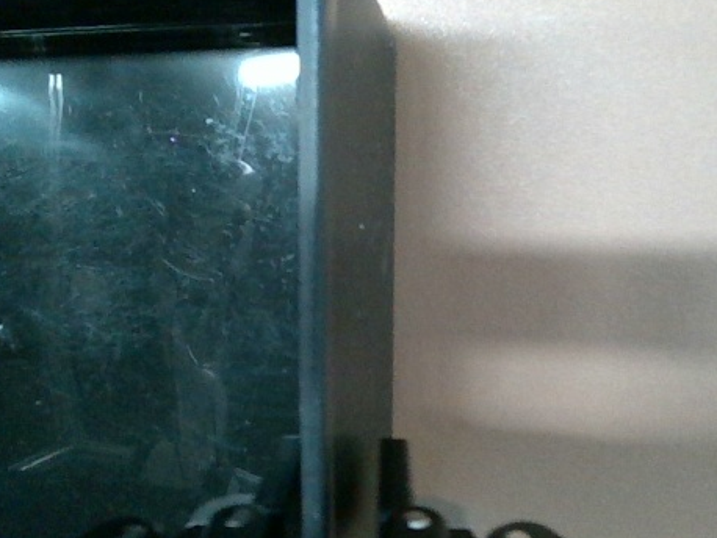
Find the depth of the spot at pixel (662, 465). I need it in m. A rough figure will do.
about 0.19 metres
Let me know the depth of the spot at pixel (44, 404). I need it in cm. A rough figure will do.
about 25 centimetres
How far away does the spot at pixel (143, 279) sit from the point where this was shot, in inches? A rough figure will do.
about 9 inches
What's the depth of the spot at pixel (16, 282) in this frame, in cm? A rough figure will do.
about 25 centimetres
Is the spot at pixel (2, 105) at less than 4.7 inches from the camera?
no
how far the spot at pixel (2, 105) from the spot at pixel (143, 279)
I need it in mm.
about 86 millimetres
